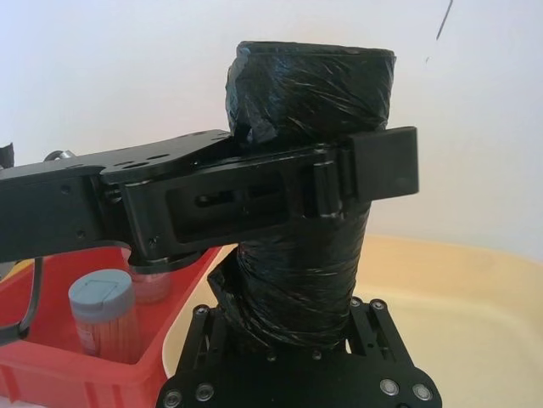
Please estimate how far pixel (58, 59) lies from pixel (173, 14). Measure in inches.
About 7.4 in
For pixel (439, 32) and pixel (53, 25), whose distance to the camera is larger?
Pixel (53, 25)
Between pixel (53, 25) and pixel (510, 72), how far is it? Measure in inches.
About 22.8 in
